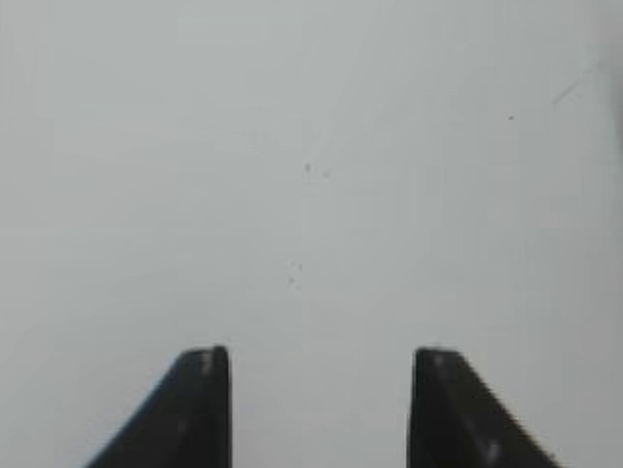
The distance from the camera to pixel (x=362, y=31) comes out to 55 cm.
Taking pixel (x=494, y=434) as the reference, pixel (x=554, y=161) is farther away by 40 cm.
A straight line from pixel (x=494, y=434) to pixel (x=418, y=72) would be 45 cm long.
The photo places pixel (x=395, y=186) at a depth of 47 cm.
